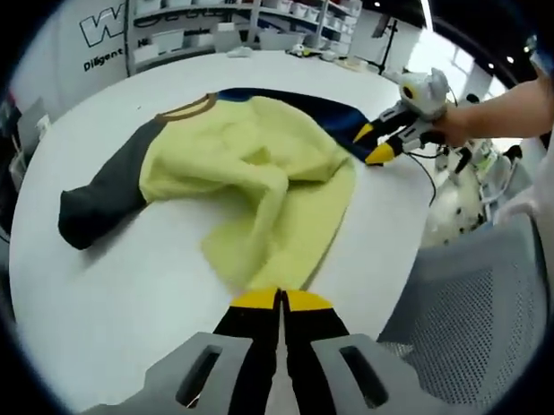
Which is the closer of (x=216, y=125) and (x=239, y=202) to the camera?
(x=239, y=202)

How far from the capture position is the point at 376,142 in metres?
0.289

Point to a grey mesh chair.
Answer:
[476, 322]

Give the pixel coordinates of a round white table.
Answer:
(99, 284)

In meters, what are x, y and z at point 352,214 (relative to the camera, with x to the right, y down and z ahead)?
(0.089, 0.009, 0.212)

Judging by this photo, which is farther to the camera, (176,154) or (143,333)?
(176,154)

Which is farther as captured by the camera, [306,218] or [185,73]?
[185,73]

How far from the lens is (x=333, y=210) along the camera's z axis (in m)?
0.210

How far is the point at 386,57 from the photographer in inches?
51.22

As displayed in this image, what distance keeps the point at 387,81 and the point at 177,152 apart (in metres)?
1.763

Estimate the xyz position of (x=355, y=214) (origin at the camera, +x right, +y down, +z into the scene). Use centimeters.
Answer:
(9.3, 0.9, 21.2)

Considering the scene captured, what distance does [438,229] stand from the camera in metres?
1.370

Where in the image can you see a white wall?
(72, 25)

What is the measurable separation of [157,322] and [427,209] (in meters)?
0.379

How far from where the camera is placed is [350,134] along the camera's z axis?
11.60 inches

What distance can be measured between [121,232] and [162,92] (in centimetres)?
43.3

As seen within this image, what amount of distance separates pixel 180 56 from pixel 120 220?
2467 millimetres

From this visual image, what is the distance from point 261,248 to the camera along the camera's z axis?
165 mm

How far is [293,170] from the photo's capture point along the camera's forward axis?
0.217m

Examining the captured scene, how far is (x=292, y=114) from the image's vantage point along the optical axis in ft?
0.877
